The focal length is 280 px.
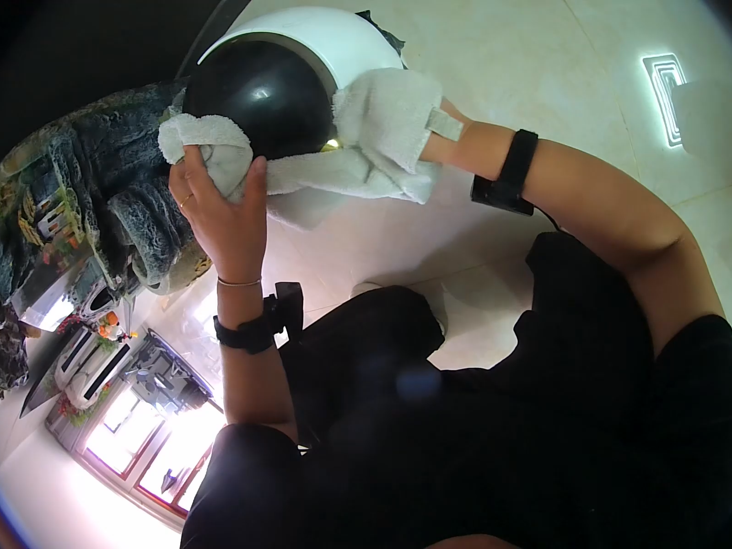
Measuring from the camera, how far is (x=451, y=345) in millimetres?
750

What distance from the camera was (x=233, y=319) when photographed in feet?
0.86

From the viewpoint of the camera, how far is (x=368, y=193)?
27.1 centimetres

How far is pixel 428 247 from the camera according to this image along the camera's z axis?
599 mm

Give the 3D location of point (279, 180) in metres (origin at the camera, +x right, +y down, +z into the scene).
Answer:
(-0.082, -0.088, 0.247)

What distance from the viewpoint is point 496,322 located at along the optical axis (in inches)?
24.96

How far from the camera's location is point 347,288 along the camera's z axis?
773mm

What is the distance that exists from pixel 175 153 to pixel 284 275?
2.277ft

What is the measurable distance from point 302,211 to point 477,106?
1.063ft

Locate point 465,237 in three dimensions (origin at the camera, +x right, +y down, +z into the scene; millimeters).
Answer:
(203, -76, 548)

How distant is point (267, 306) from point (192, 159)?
6.70 inches

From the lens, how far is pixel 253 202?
236 mm

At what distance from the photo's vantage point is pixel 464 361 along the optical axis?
2.477 ft

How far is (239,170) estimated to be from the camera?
0.23 m

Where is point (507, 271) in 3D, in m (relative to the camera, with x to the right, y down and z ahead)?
(0.303, -0.006, 0.549)
